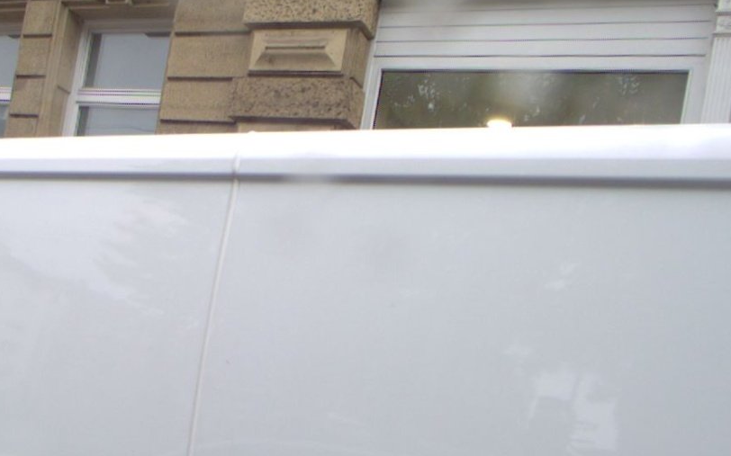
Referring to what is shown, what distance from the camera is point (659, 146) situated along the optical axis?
1280 mm

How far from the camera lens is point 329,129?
150cm

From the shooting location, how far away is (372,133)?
1.46m

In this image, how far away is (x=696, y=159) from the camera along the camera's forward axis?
1263 millimetres

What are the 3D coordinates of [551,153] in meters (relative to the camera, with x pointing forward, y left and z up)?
(1.32, -0.25, 0.09)

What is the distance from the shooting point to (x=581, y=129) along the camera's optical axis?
135 cm

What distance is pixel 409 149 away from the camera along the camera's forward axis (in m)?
1.40

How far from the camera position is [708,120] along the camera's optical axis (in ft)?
4.38

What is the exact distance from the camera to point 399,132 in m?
1.44

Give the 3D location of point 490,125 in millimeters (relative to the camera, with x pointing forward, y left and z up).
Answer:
(1433, -177, 144)

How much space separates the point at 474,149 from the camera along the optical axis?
1362 mm

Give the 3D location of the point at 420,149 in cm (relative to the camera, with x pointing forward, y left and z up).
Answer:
(139, -7, 11)
